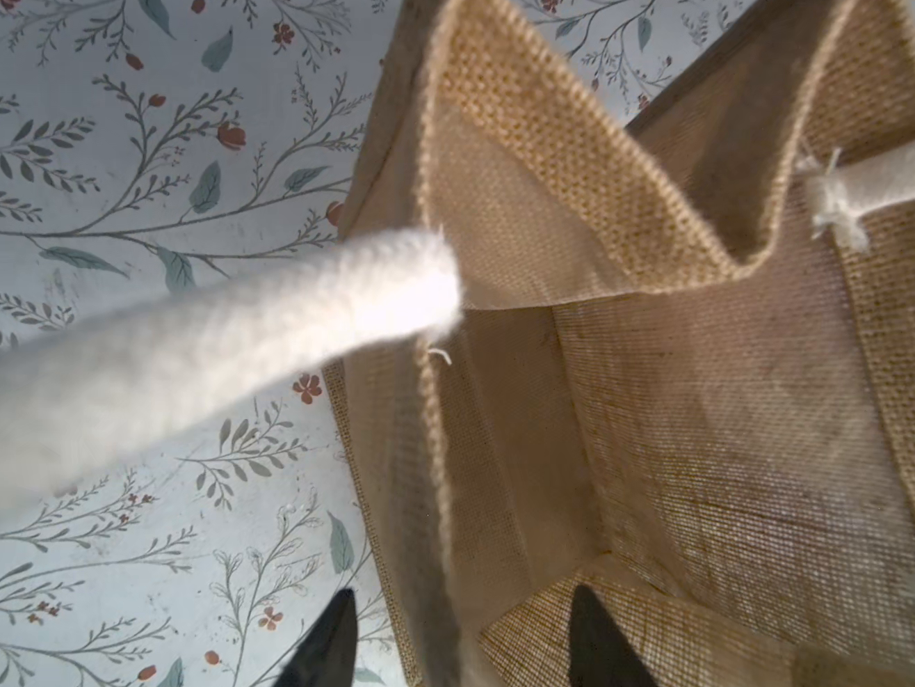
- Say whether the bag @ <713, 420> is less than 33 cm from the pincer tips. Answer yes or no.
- yes
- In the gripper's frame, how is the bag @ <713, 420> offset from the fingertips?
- 10.9 cm to the right / 2.9 cm down / 10.2 cm forward
